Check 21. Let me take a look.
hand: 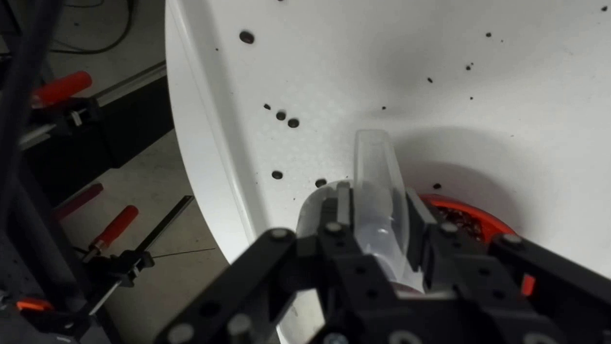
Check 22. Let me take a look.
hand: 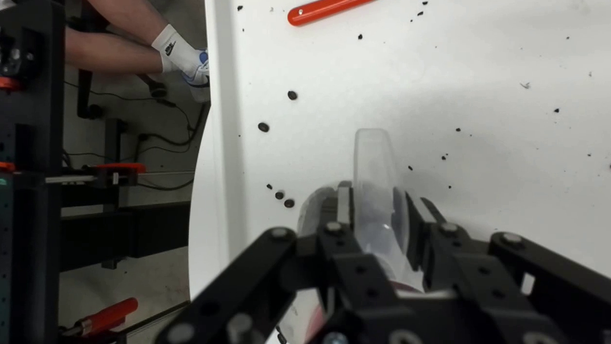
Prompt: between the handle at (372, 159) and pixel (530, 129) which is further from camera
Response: Pixel (530, 129).

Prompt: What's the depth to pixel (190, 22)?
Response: The camera is 58.3 in from pixel (190, 22).

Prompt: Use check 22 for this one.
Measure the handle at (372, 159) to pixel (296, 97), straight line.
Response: It comes to 7.5 in.

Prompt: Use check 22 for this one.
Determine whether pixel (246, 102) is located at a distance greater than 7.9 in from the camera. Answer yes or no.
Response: yes

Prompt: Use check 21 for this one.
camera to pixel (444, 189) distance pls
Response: Estimated at 12.9 in.

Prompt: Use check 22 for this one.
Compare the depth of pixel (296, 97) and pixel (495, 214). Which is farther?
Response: That would be pixel (296, 97).

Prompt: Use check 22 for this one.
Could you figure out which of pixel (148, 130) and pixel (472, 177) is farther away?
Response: It would be pixel (148, 130).

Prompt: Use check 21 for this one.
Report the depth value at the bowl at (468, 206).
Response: Maybe 11.0 in.

